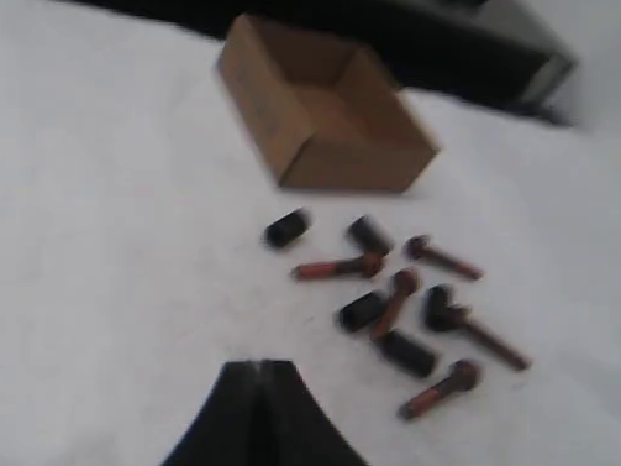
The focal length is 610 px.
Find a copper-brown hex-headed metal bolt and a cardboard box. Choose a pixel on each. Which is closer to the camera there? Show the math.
Copper-brown hex-headed metal bolt: at (419, 250), depth ≈ 47.9 cm
Cardboard box: at (325, 116), depth ≈ 57.4 cm
Compare the depths: 47.9 < 57.4
Closer to the camera: copper-brown hex-headed metal bolt
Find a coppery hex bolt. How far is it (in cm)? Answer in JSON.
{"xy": [369, 265], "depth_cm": 43.0}
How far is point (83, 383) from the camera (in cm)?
28.4
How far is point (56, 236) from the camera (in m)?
0.336
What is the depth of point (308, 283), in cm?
40.5
